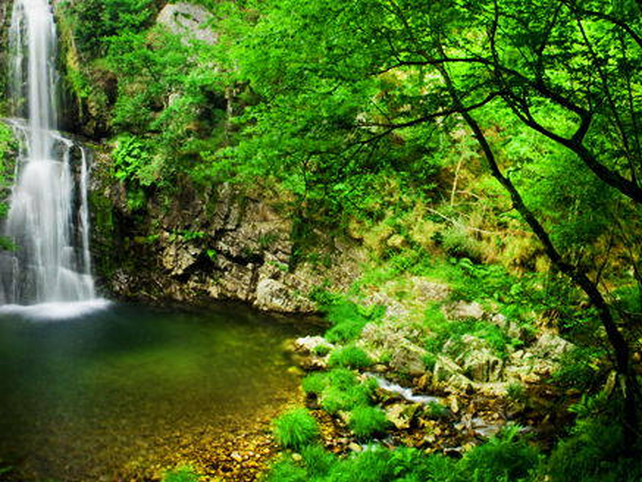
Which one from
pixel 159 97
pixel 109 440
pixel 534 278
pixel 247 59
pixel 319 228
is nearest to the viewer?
pixel 247 59

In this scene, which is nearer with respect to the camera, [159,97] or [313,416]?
[313,416]

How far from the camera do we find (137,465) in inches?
249

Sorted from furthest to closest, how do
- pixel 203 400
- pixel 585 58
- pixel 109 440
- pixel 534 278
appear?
pixel 534 278, pixel 203 400, pixel 109 440, pixel 585 58

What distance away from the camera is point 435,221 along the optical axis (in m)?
13.0

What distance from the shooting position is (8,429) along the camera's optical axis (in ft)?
22.9

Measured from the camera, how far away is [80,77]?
2090cm

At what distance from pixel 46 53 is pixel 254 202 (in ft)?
47.1

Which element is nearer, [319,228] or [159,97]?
[319,228]

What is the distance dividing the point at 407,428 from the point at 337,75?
5489 millimetres

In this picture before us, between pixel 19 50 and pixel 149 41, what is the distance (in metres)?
7.35

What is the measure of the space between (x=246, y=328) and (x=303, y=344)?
7.01 feet

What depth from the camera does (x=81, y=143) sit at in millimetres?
19333

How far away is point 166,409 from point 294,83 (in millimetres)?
6034

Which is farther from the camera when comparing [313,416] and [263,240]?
[263,240]

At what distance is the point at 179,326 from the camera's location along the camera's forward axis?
42.1ft

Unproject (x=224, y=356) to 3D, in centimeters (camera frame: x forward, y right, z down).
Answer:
(1057, -214, 251)

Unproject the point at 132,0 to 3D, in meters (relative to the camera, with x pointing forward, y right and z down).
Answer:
(20.44, -8.07, -10.25)

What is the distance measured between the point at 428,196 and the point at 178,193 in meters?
8.71

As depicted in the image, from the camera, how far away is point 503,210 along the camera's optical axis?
11.9 meters

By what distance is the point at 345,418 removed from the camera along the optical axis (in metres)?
7.69

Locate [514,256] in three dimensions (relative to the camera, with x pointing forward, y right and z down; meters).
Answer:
(11.23, 4.13, 0.34)

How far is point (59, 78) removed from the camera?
21.5 metres
